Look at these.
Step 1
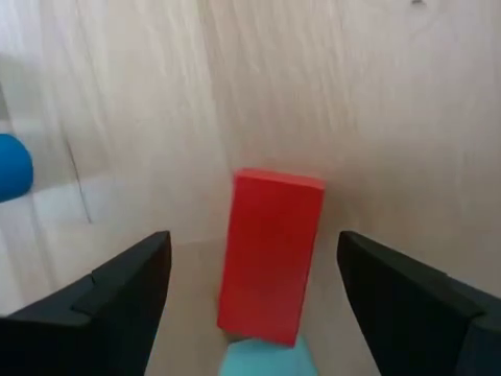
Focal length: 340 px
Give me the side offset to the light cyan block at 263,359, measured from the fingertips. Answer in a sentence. To be in line with the light cyan block at 263,359, the fingertips should slide 0.5 centimetres right.
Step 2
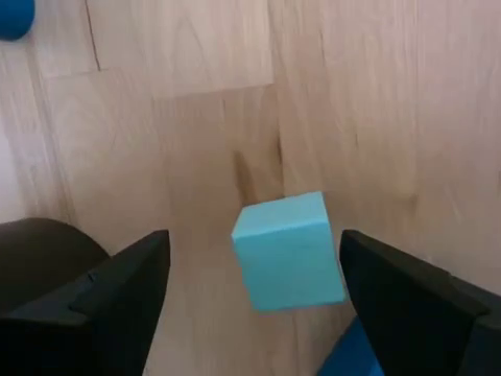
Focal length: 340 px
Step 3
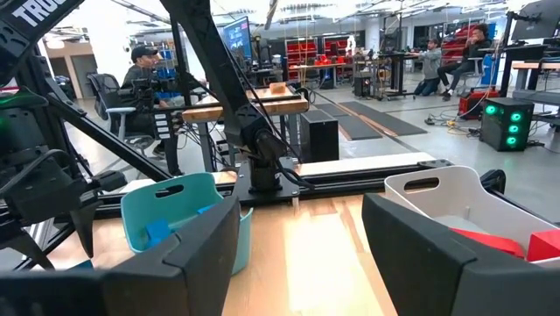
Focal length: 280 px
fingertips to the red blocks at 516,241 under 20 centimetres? No
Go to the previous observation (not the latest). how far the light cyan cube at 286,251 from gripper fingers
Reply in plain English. Straight-line range from the fingertips to the light cyan cube at 286,251: 1.1 centimetres.
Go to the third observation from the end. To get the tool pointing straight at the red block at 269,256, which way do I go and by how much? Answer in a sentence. In the plane perpendicular to the gripper's axis, the tool must move to align with the red block at 269,256 by 0.5 centimetres right and 0.8 centimetres down.
